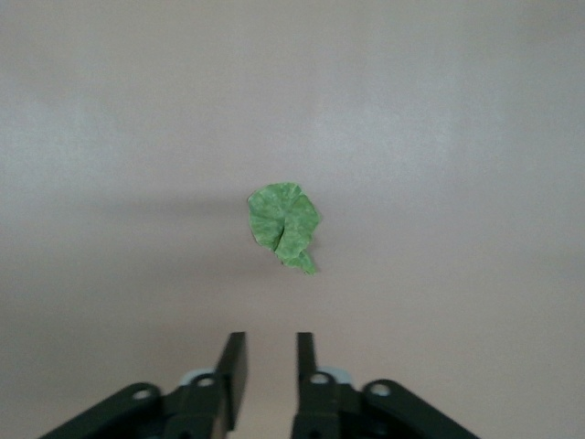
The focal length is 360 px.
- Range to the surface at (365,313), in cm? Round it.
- Estimated at 55 centimeters.
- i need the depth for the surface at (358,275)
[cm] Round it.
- It's about 54 centimeters away.
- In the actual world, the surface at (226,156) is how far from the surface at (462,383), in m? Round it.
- My estimate is 0.51 meters.
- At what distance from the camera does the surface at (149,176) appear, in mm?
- That's 535 millimeters.
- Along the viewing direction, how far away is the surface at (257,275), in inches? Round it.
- About 22 inches.
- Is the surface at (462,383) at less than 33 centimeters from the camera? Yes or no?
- no
